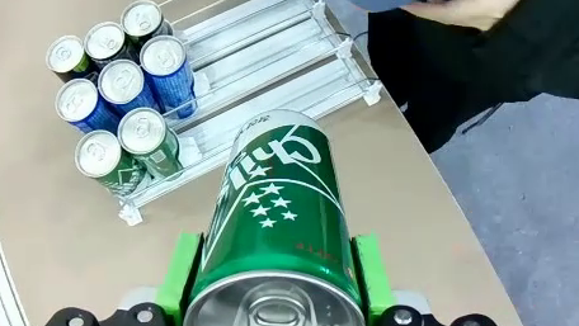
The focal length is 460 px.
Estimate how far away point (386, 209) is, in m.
0.577
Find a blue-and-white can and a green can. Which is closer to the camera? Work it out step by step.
Blue-and-white can: pixel (163, 57), depth ~ 50.1 cm
Green can: pixel (273, 319), depth ~ 10.5 cm
Depths: 10.5 < 50.1
Answer: green can
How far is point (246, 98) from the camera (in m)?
0.628
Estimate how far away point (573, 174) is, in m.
1.477
